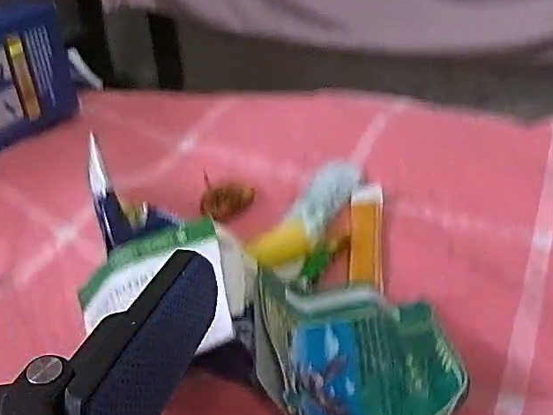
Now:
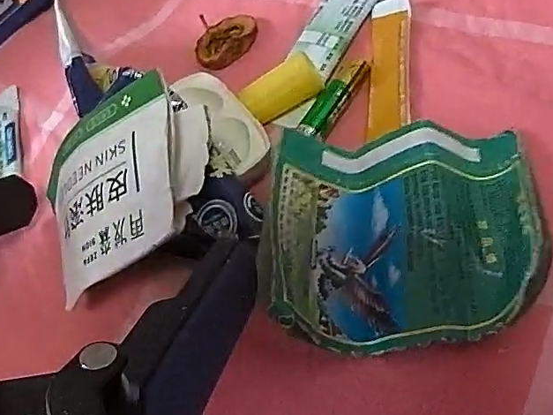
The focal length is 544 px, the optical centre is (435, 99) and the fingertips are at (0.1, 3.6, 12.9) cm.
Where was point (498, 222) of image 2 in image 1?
[421, 360]
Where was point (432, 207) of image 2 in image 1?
[378, 343]
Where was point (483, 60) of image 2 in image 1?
[437, 243]
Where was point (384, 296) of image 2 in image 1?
[341, 401]
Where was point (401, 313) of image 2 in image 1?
[358, 412]
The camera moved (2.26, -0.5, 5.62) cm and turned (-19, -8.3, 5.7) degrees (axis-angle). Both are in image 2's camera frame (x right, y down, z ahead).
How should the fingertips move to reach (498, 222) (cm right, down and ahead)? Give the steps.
In image 1: (421, 360)
Lens distortion: too large to triangulate
Depth ≈ 13.0 cm
Right of the camera = (x - centre x) * depth / focal length = (498 - 435) * 13.0 / 544 = 1.5 cm
Down from the camera = (y - centre y) * depth / focal length = (222 - 99) * 13.0 / 544 = 2.9 cm
Offset = (right, down, depth) - fingertips = (1.5, 2.9, 13.0) - (0.1, 3.6, 12.9) = (1.4, -0.7, 0.1) cm
Between the fingers? yes
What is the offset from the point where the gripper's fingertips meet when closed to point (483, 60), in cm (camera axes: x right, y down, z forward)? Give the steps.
In image 1: (437, 243)
Lens distortion: small
With the camera's turn undone = (437, 243) rotated by (19, 8.3, -5.7) degrees = (521, 55)
Parallax in x = 521 - 483 = 38 px
Pixels from centre = 521 - 435 = 86 px
Depth = (focal length * move right - pixels from centre * move ahead) / parallax = (544 * 2.26 - 86 * 5.62) / 38 = (1229.44 - 483.32) / 38 = 746.12 / 38 = 19.6 cm
Right of the camera = (x - centre x) * depth / focal length = (483 - 435) * 19.6 / 544 = 1.7 cm
Down from the camera = (y - centre y) * depth / focal length = (60 - 99) * 19.6 / 544 = -1.4 cm
Offset = (right, down, depth) - fingertips = (1.7, -1.4, 19.6) - (0.1, 3.6, 12.9) = (1.6, -5.0, 6.7) cm
Between the fingers? no
